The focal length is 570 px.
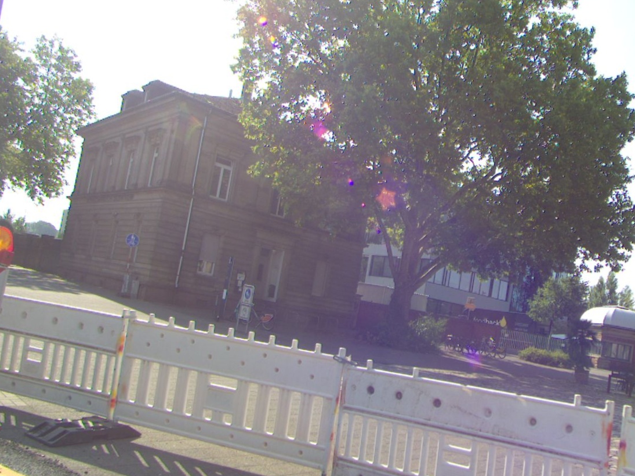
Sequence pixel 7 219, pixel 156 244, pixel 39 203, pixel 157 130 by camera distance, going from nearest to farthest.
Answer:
pixel 156 244
pixel 157 130
pixel 39 203
pixel 7 219

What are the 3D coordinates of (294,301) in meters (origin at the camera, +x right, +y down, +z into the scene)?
(-1.27, 3.60, 33.65)

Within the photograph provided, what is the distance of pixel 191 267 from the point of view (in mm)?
30060

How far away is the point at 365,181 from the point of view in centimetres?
2256

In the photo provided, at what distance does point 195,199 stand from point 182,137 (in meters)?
2.92

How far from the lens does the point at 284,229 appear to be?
3314cm

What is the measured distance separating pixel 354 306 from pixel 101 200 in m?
16.3

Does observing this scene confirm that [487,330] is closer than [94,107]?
Yes

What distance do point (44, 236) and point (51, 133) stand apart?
7384mm

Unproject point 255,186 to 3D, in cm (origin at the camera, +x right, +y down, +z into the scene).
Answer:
(-322, -261, 3217)

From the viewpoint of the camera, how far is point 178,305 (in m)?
29.1

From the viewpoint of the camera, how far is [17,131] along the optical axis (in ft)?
137

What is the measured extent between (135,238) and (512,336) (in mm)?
28269

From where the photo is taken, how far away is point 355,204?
22.6 m

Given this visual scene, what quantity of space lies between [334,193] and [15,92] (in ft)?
94.8

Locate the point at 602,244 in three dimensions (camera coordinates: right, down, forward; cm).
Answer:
(1288, 25, 2444)

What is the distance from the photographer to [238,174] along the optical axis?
31616 mm

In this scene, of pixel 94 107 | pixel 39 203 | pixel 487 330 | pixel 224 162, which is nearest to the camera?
pixel 224 162

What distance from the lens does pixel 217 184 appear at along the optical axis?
3613 centimetres

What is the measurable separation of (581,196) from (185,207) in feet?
66.7

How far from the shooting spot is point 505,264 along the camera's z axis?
114 feet

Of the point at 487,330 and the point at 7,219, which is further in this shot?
the point at 7,219

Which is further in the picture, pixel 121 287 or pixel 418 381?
pixel 121 287
